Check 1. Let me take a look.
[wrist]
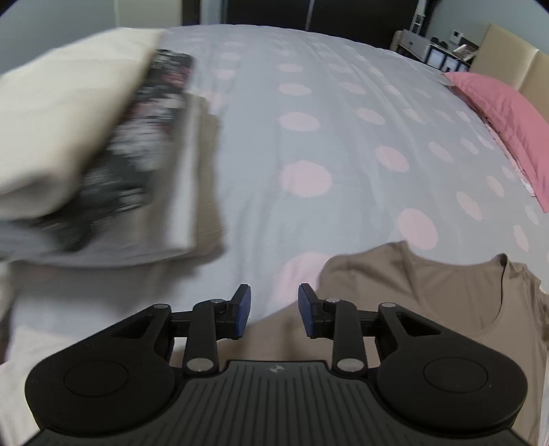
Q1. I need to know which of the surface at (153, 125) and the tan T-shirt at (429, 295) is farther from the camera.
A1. Probably the tan T-shirt at (429, 295).

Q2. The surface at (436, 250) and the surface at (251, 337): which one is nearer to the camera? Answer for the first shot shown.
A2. Should be the surface at (251, 337).

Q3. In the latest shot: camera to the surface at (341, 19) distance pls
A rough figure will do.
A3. About 1448 mm.

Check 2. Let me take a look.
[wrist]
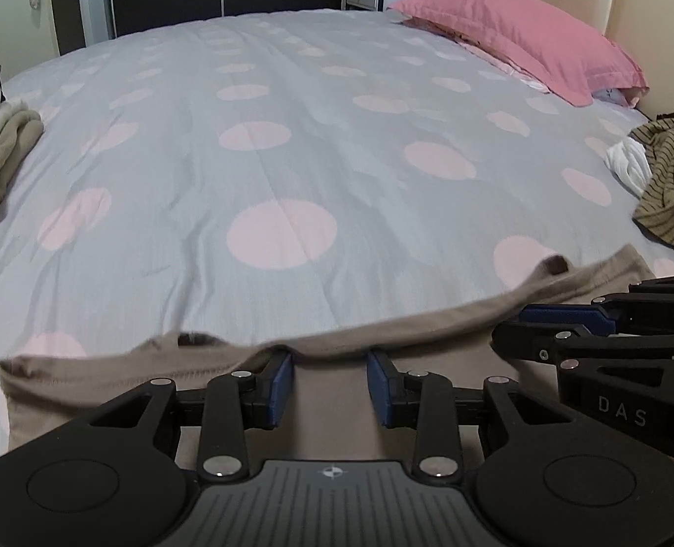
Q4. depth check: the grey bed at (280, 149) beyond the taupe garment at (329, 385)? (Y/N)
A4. Y.

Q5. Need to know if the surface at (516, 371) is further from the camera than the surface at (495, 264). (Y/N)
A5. N.

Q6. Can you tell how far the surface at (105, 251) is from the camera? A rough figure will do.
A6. The surface at (105, 251) sits about 214 mm away.

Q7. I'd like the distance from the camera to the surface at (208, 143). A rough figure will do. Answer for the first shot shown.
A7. It's roughly 287 mm from the lens.

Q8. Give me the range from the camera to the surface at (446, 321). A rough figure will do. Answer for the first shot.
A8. Close to 238 mm.

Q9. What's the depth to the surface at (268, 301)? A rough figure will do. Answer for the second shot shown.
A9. The surface at (268, 301) sits about 197 mm away.

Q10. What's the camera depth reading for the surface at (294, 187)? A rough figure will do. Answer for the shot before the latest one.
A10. Estimated at 317 mm.

